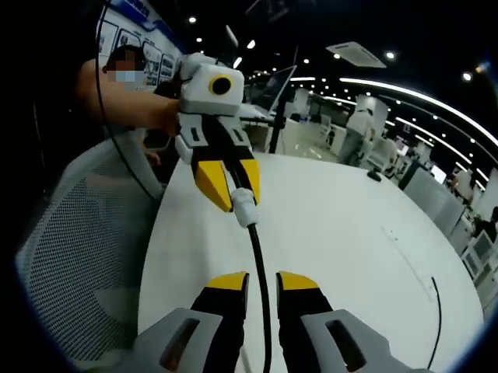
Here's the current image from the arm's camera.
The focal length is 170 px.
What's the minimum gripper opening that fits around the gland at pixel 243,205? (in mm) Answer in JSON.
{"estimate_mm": 18}

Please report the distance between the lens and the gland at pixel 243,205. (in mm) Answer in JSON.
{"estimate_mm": 133}

